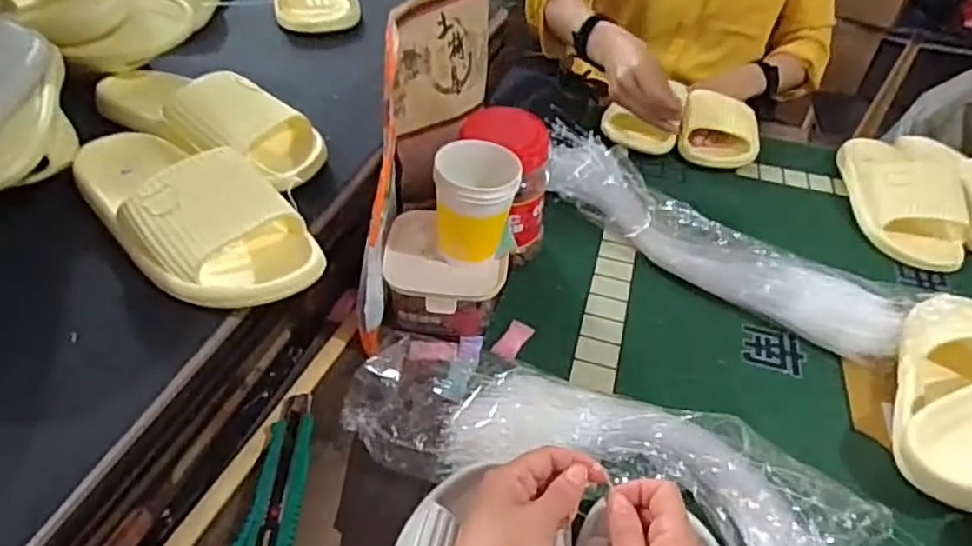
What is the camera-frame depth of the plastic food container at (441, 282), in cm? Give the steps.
Edges: (432, 210), (432, 336)
True size across the view ≈ 11.8 cm
Size in the image = 336 - 210 = 126 px
Focal length ≈ 660 px
Distance = focal length · true size / size in the image = 660 · 11.8 / 126 = 61.8 cm
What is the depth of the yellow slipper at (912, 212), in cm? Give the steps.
Edges: (835, 159), (965, 159)
True size across the view ≈ 15.8 cm
Size in the image = 965 - 835 = 130 px
Distance = focal length · true size / size in the image = 660 · 15.8 / 130 = 80.2 cm
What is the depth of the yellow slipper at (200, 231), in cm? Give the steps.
Edges: (118, 133), (275, 301)
True size across the view ≈ 17.8 cm
Size in the image = √((275 - 118)² + (301 - 133)²) = 230 px
Distance = focal length · true size / size in the image = 660 · 17.8 / 230 = 51.1 cm
